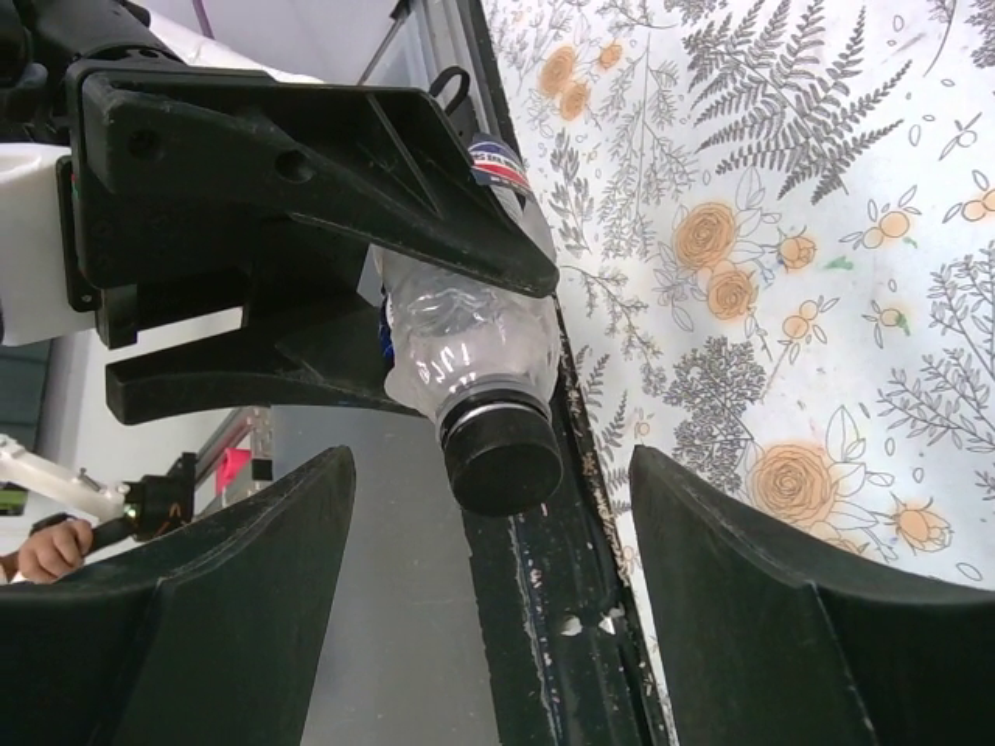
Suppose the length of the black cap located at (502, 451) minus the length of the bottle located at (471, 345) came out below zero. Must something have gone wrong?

No.

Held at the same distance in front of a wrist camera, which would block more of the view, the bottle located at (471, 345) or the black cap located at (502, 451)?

The bottle.

